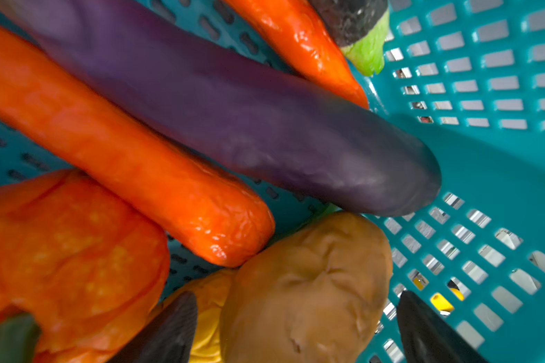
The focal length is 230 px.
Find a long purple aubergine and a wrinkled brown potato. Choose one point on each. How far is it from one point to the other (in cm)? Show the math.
Long purple aubergine: pixel (230, 115), depth ≈ 7.8 cm
Wrinkled brown potato: pixel (306, 306), depth ≈ 7.5 cm
Offset across the image ≈ 6.4 cm
Depth offset = 7.8 − 7.5 = 0.3 cm
Distance = √(offset across the image² + depth offset²) = √(6.4² + 0.3²) = 6.4 cm
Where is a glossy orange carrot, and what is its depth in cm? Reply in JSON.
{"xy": [104, 143], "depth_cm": 7.9}
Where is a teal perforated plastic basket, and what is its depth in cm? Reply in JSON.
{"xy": [501, 159], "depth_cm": 11.5}
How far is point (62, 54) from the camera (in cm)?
6.8
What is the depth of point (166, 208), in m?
0.09
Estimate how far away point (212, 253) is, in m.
0.10
